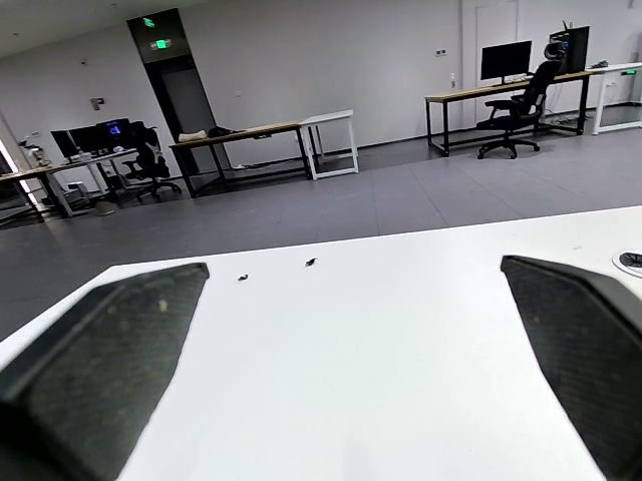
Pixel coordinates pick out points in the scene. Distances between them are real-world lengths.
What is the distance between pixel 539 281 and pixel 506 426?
17.3 cm

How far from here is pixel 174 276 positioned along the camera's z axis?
0.079 metres

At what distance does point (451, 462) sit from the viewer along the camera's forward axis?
7.34 inches

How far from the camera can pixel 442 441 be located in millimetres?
199

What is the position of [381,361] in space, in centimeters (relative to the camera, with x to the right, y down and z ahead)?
(4.3, 9.4, 26.9)

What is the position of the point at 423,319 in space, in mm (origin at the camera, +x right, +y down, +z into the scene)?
(91, 64, 307)

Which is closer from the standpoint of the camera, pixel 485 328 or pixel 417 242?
pixel 485 328

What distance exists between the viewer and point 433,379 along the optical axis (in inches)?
9.58

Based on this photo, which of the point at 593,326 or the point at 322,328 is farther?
the point at 322,328

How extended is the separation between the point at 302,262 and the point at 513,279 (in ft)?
1.216

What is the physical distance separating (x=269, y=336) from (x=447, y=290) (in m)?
0.202

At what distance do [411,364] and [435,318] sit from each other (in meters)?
0.066

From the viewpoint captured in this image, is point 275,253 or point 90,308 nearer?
point 90,308

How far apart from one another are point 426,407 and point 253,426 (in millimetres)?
132

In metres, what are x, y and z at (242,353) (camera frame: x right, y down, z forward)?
(-0.093, 0.099, 0.307)

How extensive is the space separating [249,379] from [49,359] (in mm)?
250

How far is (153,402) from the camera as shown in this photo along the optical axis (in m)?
0.066

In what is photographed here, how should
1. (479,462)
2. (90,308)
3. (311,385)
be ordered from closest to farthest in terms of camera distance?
1. (90,308)
2. (479,462)
3. (311,385)

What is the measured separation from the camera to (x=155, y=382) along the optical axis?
67mm

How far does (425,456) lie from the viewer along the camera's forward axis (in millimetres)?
192

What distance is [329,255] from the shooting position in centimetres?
45.0

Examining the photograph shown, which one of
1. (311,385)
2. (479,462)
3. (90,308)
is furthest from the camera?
(311,385)

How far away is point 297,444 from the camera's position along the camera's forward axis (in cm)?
21.4
